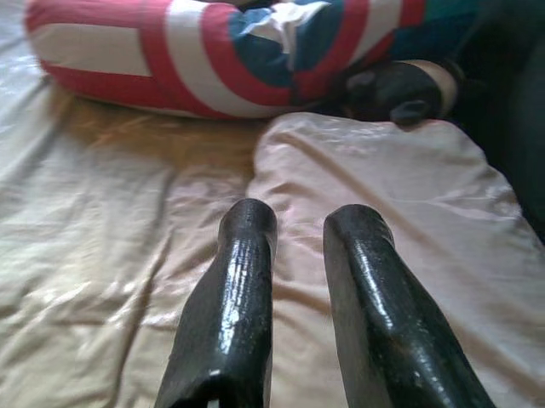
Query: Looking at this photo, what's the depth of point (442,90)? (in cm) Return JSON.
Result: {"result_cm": 61.6}
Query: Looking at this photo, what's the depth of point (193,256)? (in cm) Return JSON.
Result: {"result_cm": 48.5}
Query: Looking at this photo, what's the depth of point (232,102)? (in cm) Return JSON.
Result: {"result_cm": 62.8}
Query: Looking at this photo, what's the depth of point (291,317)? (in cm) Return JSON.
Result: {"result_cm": 33.7}
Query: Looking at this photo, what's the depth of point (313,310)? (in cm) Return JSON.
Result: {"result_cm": 33.8}
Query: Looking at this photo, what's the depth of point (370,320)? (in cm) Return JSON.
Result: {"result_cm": 6.2}
